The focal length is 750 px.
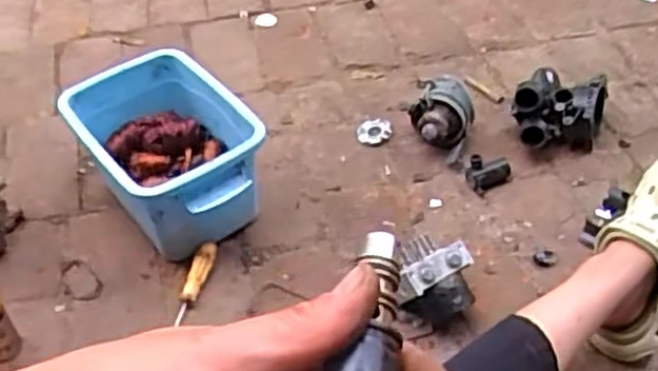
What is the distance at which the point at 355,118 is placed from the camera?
3.944 ft

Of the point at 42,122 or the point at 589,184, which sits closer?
the point at 589,184

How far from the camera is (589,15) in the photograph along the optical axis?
52.31 inches

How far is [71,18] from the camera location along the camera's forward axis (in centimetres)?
150.5

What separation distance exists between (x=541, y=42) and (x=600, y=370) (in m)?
0.625

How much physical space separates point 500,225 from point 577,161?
16.5cm

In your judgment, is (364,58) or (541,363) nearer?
(541,363)

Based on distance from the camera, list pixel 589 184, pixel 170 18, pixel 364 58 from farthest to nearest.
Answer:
1. pixel 170 18
2. pixel 364 58
3. pixel 589 184

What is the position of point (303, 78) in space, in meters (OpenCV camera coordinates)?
(-0.043, -0.184, 1.290)

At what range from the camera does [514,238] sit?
3.291 ft

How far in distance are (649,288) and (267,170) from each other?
0.572 m

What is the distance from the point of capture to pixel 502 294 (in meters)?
0.944

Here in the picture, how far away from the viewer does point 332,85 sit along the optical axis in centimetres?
127.3

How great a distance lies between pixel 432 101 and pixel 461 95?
0.157 feet

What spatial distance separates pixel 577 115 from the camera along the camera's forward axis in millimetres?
1053

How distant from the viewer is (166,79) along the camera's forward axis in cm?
110.0

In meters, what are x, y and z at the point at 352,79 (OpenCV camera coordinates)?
(0.039, -0.180, 1.276)

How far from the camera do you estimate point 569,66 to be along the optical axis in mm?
1210

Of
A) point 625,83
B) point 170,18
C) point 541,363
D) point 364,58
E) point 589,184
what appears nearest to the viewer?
point 541,363

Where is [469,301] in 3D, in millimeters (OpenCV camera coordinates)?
(165, 137, 885)

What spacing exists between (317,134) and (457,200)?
0.867 ft

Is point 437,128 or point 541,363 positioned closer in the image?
point 541,363

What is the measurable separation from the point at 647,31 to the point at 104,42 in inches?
38.50
